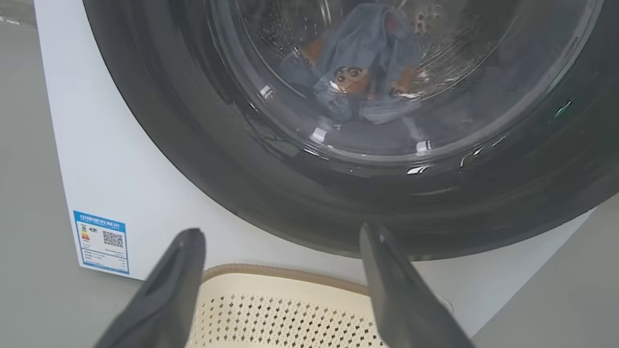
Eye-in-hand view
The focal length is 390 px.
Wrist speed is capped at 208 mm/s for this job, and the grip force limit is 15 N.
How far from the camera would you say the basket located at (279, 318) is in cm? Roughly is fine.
49
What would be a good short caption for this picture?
Gripper facing a front-loading washing machine
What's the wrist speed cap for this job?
The wrist speed is capped at 208 mm/s.
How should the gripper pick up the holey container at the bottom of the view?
Grip it gently by the rim and keep it level so that it doesn't tip.
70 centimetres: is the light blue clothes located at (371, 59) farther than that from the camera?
no
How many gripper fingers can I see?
Two
